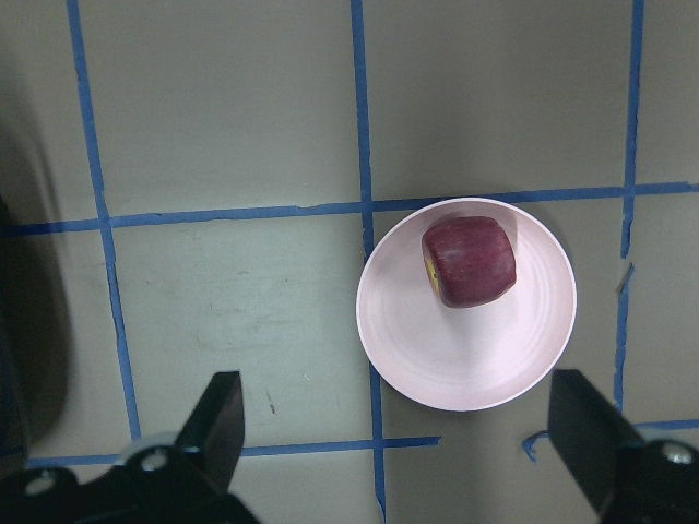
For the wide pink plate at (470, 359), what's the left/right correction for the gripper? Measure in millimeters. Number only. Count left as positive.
-88

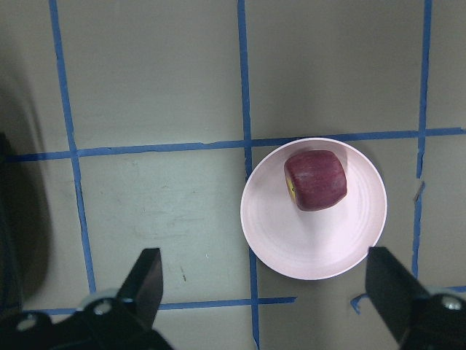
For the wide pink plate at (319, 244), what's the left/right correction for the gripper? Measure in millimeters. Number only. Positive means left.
-96

